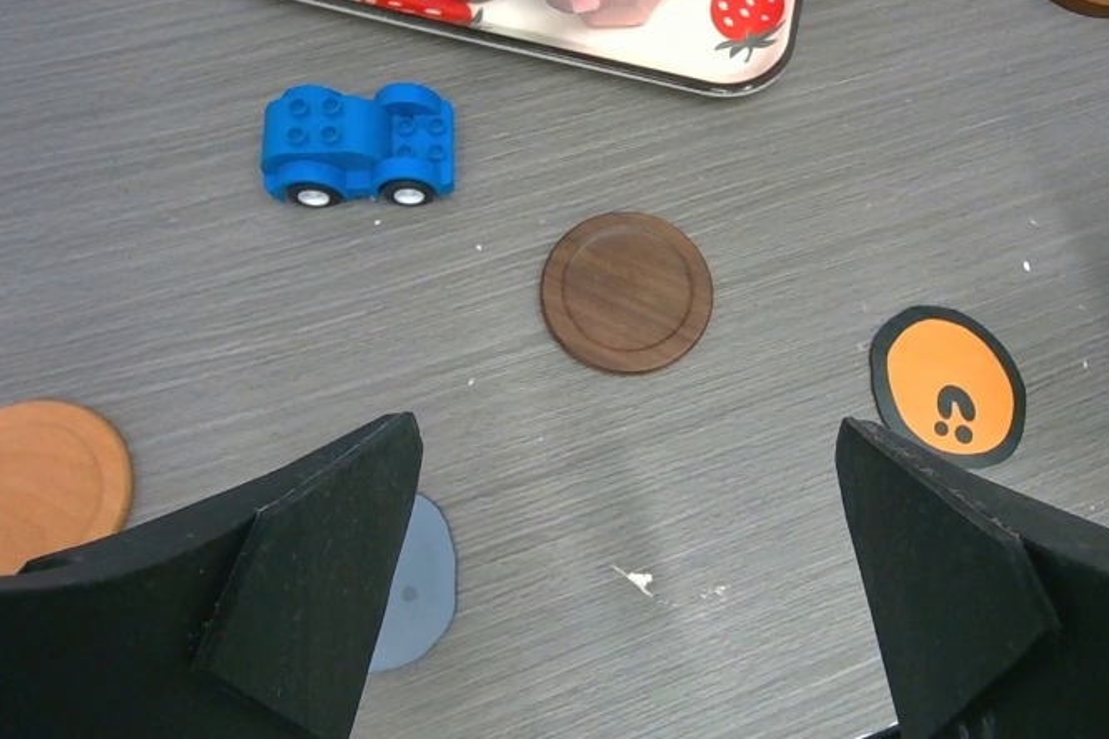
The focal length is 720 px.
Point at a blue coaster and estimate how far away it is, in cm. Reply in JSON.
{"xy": [420, 606], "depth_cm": 32.8}
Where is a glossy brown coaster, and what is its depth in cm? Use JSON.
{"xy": [626, 282], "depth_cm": 37.8}
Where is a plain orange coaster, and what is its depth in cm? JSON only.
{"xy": [34, 473], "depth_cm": 32.6}
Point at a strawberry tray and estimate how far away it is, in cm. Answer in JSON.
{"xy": [695, 52], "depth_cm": 42.5}
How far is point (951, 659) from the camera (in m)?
0.10
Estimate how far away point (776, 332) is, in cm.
38.2
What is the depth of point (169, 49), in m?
0.40
